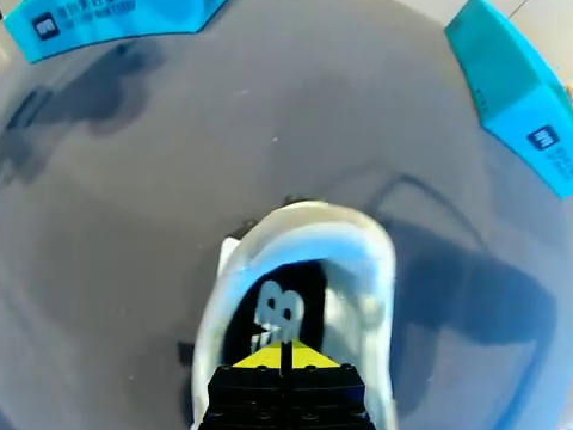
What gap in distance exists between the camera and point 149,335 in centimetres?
15.3

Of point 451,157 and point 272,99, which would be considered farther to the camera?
point 451,157

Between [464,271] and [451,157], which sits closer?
[464,271]

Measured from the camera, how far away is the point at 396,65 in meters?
0.272

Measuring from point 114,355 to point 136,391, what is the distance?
3.4cm

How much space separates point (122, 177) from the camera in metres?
0.180

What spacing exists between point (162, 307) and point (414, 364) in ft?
0.730

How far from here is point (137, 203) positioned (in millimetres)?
177

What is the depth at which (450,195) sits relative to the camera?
0.754ft

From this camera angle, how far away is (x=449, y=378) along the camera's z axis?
0.179 meters

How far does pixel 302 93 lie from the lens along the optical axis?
0.228 meters

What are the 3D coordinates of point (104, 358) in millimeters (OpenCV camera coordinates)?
(-150, 110, 138)

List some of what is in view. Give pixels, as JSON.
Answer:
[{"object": "insole", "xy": [278, 307]}]

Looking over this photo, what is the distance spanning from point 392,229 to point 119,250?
8.93 inches

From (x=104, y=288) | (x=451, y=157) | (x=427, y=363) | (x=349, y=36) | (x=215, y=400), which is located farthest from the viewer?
(x=349, y=36)

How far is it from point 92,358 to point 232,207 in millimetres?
178

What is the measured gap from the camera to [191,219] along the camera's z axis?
0.593 feet

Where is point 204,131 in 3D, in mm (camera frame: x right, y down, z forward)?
(-70, -73, 201)
